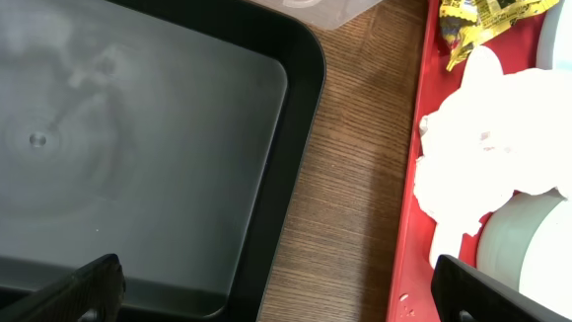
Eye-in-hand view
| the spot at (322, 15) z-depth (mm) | 194 |
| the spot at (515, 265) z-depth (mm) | 204 |
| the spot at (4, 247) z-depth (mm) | 170 |
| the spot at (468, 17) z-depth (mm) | 191 |
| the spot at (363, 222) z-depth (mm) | 218 |
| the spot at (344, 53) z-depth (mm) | 207 |
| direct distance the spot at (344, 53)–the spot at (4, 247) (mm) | 227 |
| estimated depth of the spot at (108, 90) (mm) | 176 |
